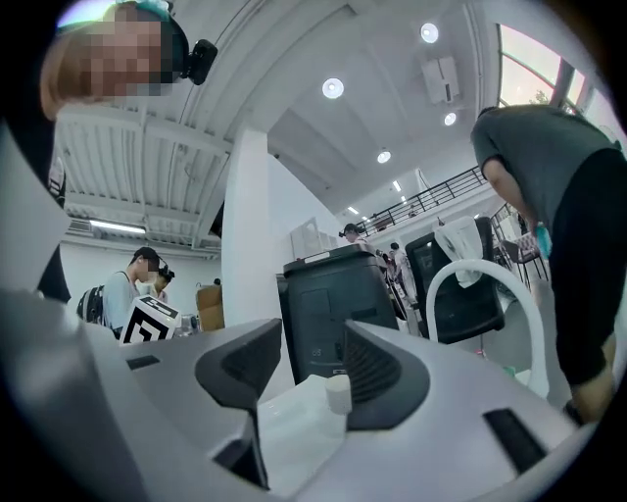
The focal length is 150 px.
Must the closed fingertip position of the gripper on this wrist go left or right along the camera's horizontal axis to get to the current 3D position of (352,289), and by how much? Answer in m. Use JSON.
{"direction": "right", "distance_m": 0.182}

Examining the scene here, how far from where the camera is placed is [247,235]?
0.735 metres

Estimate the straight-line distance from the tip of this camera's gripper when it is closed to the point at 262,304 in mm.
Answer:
650

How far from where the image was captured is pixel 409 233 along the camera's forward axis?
188.95 inches

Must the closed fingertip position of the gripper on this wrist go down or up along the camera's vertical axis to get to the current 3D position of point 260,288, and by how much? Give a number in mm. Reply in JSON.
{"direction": "down", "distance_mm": 149}

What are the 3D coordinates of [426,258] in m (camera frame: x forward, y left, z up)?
(0.626, -0.553, -0.053)

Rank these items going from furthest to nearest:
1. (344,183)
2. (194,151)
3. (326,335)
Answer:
(344,183) → (194,151) → (326,335)

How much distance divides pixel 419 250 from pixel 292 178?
9.804ft

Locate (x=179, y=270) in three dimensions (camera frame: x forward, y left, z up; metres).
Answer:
(2.842, 3.274, -0.547)

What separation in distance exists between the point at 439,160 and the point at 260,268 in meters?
6.711

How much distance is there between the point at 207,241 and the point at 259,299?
3308mm

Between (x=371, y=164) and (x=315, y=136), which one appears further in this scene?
(x=371, y=164)

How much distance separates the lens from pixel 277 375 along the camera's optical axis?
56.8cm

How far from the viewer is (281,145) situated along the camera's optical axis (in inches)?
171.21

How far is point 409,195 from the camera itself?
5.277 meters

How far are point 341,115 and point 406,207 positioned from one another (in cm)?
411.3

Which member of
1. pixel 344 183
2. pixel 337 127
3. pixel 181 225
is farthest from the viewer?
pixel 344 183

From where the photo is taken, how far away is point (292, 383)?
1.960ft

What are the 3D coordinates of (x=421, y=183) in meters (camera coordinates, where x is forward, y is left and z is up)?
(4.739, -4.162, 2.476)

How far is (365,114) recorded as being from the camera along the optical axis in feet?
11.403

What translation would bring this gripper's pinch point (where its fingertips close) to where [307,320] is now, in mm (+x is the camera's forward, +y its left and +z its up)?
(603, 30, -317)

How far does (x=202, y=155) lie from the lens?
1.402 metres

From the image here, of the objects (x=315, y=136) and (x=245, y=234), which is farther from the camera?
(x=315, y=136)

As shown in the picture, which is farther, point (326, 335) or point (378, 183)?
point (378, 183)

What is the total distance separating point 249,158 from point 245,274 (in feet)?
2.739

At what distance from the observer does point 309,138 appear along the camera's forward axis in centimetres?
428.5

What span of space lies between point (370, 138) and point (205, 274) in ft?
21.931
